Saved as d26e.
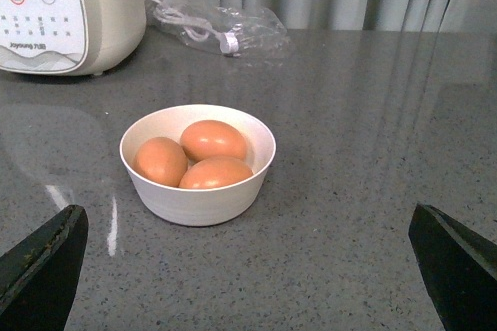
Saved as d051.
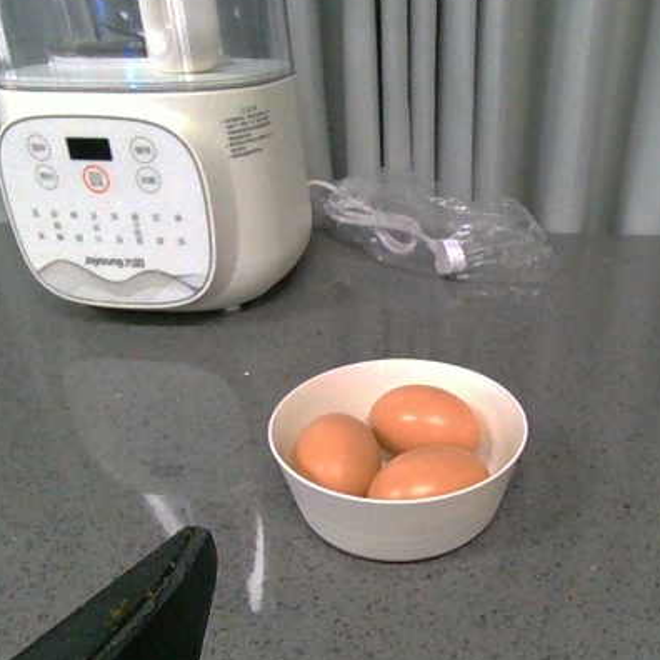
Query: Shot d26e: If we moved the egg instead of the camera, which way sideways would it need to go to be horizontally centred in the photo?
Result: right
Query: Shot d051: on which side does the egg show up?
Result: right
